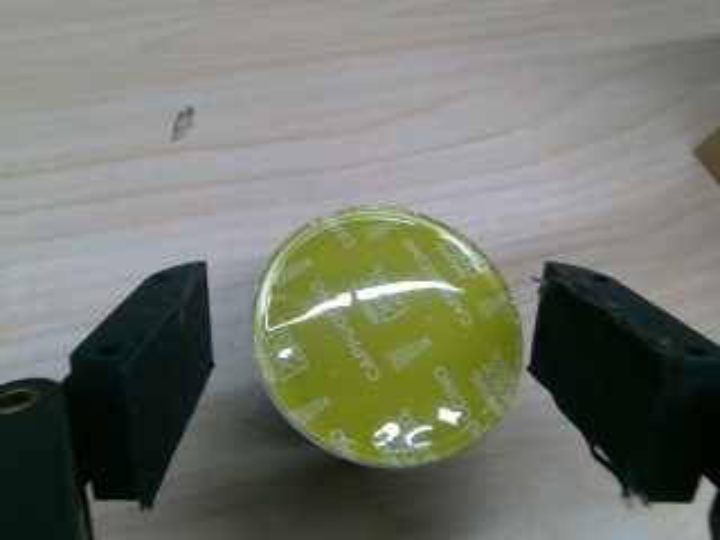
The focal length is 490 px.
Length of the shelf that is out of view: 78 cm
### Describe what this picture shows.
A coffee capsule with a shiny yellow-green printed lid sits on a pale wood-grain surface between the two black jaws of a gripper.

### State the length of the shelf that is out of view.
The shelf is 78 cm long.

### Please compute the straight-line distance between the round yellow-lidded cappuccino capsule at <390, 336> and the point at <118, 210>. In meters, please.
Just about 0.095 meters.

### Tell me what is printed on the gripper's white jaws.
The jaws are black, not white.

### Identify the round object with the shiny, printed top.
It is a cappuccino coffee capsule.

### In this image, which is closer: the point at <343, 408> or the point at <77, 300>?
Going with the point at <343, 408>.

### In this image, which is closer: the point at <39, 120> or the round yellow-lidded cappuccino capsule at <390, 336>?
The round yellow-lidded cappuccino capsule at <390, 336>, I think.

